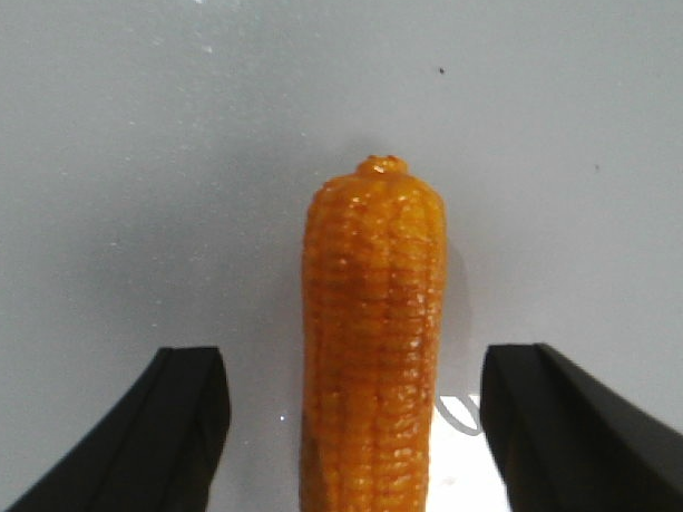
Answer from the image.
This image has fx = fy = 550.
larger camera distance pixel 429,259 or pixel 211,173 = Pixel 211,173.
pixel 640,424 ↔ pixel 61,393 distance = 7.3 inches.
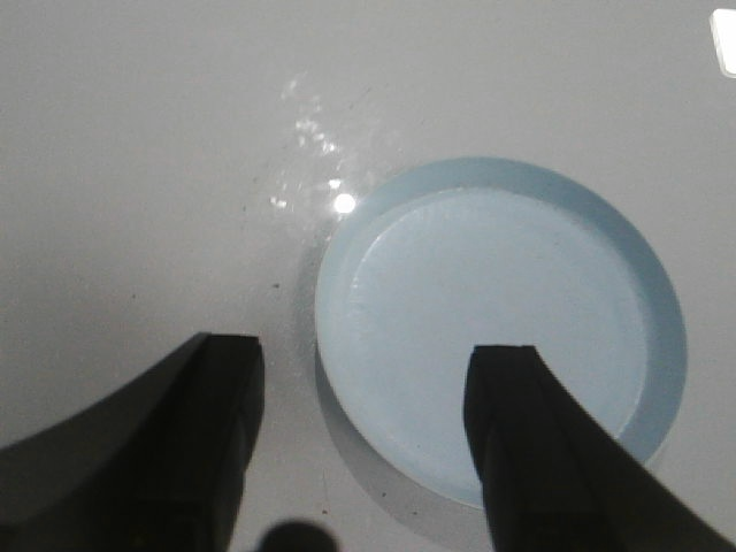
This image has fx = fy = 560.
larger camera distance pixel 567,512 or pixel 718,38 = Pixel 718,38.
pixel 718,38 ↔ pixel 33,404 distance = 19.0 inches.
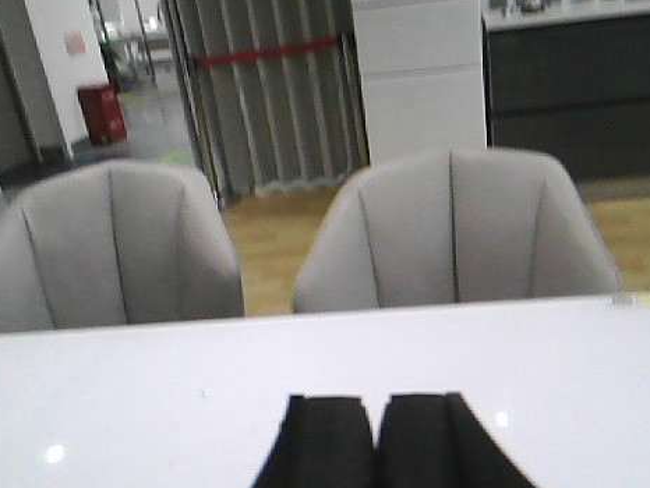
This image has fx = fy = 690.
larger camera distance pixel 629,464 or pixel 98,372 = Pixel 98,372.
pixel 198,407 ↔ pixel 629,464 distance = 17.8 inches.
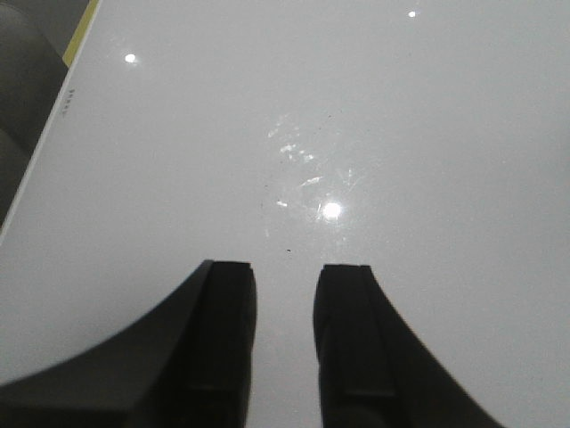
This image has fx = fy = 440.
larger camera distance pixel 539,59 or pixel 34,341 = Pixel 539,59.
pixel 297,51 ↔ pixel 326,143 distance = 5.7 inches.
